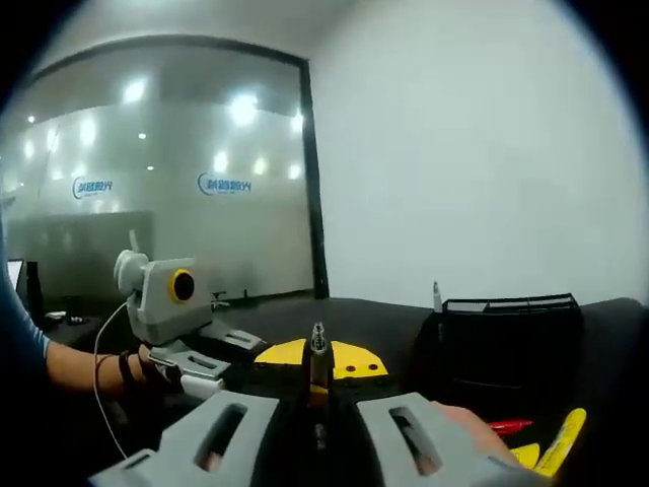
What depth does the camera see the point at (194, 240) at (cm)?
74 centimetres
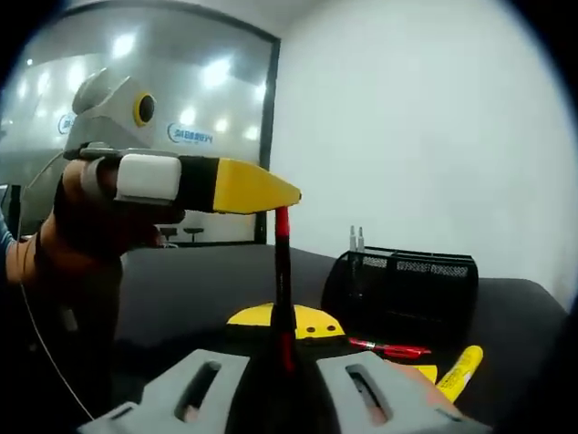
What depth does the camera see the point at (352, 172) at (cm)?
67 centimetres
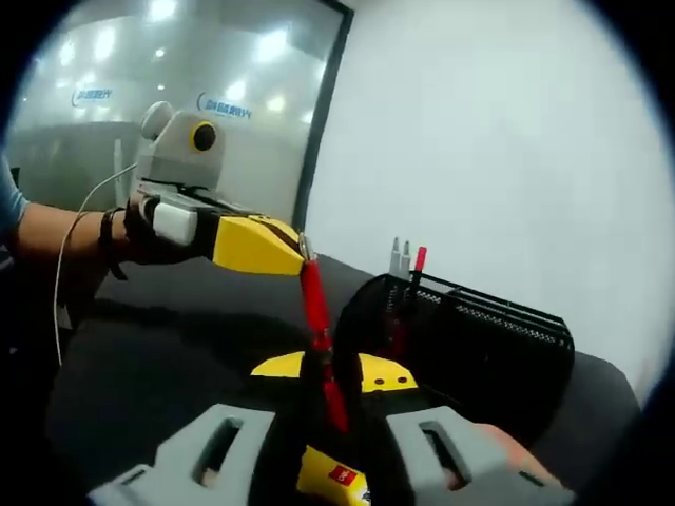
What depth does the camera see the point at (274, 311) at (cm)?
32 centimetres
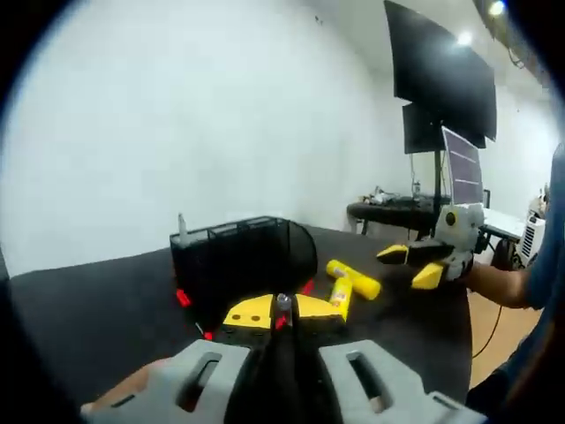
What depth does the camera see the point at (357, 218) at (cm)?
130 centimetres
